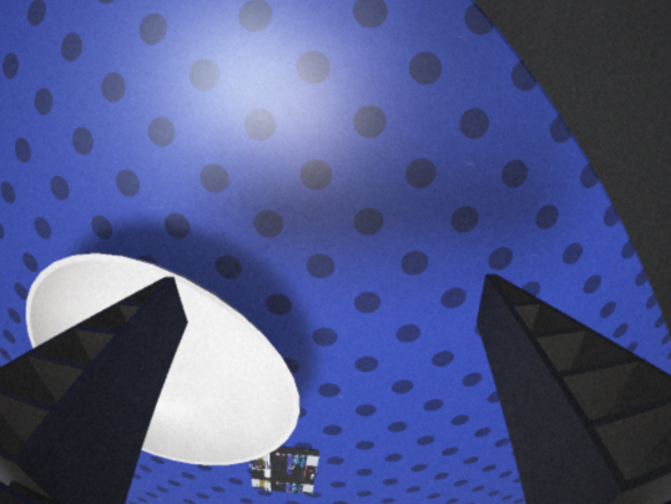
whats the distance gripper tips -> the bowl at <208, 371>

5.6 in

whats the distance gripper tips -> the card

9.6 in

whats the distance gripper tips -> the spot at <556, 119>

5.3 in

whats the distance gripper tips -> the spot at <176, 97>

4.3 in

